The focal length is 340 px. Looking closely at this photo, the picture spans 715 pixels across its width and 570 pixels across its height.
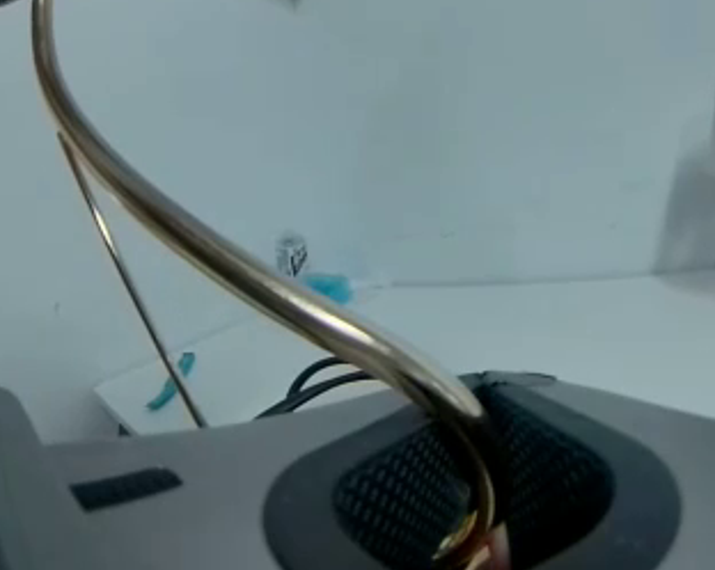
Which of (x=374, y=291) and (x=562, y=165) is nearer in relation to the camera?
(x=562, y=165)

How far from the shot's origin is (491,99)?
1.919 ft

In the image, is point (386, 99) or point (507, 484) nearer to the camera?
point (507, 484)

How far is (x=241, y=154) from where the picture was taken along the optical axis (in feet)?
2.591

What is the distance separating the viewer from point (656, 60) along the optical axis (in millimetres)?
368

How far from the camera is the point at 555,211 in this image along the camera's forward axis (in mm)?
584

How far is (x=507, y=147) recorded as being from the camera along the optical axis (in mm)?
599

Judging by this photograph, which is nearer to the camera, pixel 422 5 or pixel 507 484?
pixel 507 484

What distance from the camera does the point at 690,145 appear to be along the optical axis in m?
0.386

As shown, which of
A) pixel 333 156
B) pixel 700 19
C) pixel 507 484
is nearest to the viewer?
pixel 507 484

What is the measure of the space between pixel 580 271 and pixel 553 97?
1.180 ft

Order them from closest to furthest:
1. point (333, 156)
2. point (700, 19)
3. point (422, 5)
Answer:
1. point (700, 19)
2. point (422, 5)
3. point (333, 156)

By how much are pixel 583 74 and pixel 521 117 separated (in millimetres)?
152

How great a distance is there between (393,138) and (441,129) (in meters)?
0.123

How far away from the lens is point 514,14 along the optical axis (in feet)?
1.627

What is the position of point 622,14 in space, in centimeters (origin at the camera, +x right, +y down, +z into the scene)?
(45.6, -49.0, 37.3)

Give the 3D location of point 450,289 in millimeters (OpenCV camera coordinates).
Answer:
(200, 14, 753)

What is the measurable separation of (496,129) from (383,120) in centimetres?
27.3

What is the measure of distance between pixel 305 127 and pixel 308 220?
0.252m

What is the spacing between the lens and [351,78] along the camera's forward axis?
766 mm

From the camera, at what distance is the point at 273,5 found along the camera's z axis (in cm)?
78.1

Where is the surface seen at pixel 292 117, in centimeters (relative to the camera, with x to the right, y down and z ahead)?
(-19.4, -43.0, 87.9)

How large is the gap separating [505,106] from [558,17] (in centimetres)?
21.5
